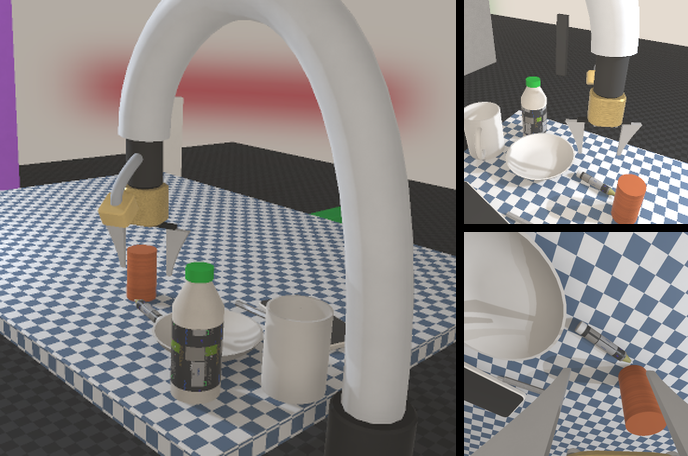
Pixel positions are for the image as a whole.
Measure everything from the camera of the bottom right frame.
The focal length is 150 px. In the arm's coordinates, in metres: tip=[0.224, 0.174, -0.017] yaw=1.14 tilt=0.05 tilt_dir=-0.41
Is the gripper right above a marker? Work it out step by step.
Marker: pixel (602, 342)
Spot straight below the gripper: (605, 333)
Error right in the picture: about -0.004 m
Error up in the picture: about -0.005 m
Picture right, in the arm's axes = (cos(yaw), sin(yaw)) = (cos(1.14), sin(1.14)) = (0.418, 0.909)
Picture up, in the arm's axes = (-sin(yaw), cos(yaw)) = (-0.909, 0.418)
Move = error right * picture right + error up * picture up = -0.004 * (0.418, 0.909) + (-0.005) * (-0.909, 0.418) = (0.003, -0.006) m
Target = tip + move = (0.224, 0.174) + (0.003, -0.006) = (0.227, 0.168) m
Length of the move = sqrt(0.003^2 + (-0.006)^2) = 0.007 m
Lined up (within 0.02 m)? 0.007 < 0.02, so yes
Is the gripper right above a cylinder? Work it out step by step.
Cylinder: pixel (639, 402)
Spot straight below the gripper: (605, 333)
Error right in the picture: about 0.037 m
Error up in the picture: about -0.049 m
Picture right, in the arm's axes = (cos(yaw), sin(yaw)) = (cos(1.14), sin(1.14)) = (0.418, 0.909)
Picture up, in the arm's axes = (-sin(yaw), cos(yaw)) = (-0.909, 0.418)
Move = error right * picture right + error up * picture up = 0.037 * (0.418, 0.909) + (-0.049) * (-0.909, 0.418) = (0.060, 0.013) m
Target = tip + move = (0.224, 0.174) + (0.060, 0.013) = (0.284, 0.187) m
Length of the move = sqrt(0.060^2 + 0.013^2) = 0.061 m
Lined up (within 0.02 m)? 0.061 >= 0.02, so no
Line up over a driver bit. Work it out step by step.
Driver bit: pixel (522, 385)
Spot straight below the gripper: (605, 333)
Error right in the picture: about -0.122 m
Error up in the picture: about -0.090 m
Picture right, in the arm's axes = (cos(yaw), sin(yaw)) = (cos(1.14), sin(1.14)) = (0.418, 0.909)
Picture up, in the arm's axes = (-sin(yaw), cos(yaw)) = (-0.909, 0.418)
Move = error right * picture right + error up * picture up = -0.122 * (0.418, 0.909) + (-0.090) * (-0.909, 0.418) = (0.031, -0.149) m
Target = tip + move = (0.224, 0.174) + (0.031, -0.149) = (0.255, 0.025) m
Length of the move = sqrt(0.031^2 + (-0.149)^2) = 0.152 m
Lined up already (within 0.02 m)? 0.152 >= 0.02, so no
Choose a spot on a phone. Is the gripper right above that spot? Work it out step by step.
Phone: pixel (482, 388)
Spot straight below the gripper: (605, 333)
Error right in the picture: about -0.185 m
Error up in the picture: about -0.098 m
Picture right, in the arm's axes = (cos(yaw), sin(yaw)) = (cos(1.14), sin(1.14)) = (0.418, 0.909)
Picture up, in the arm's axes = (-sin(yaw), cos(yaw)) = (-0.909, 0.418)
Move = error right * picture right + error up * picture up = -0.185 * (0.418, 0.909) + (-0.098) * (-0.909, 0.418) = (0.012, -0.209) m
Target = tip + move = (0.224, 0.174) + (0.012, -0.209) = (0.236, -0.035) m
Length of the move = sqrt(0.012^2 + (-0.209)^2) = 0.209 m
Lined up (within 0.02 m)? 0.209 >= 0.02, so no
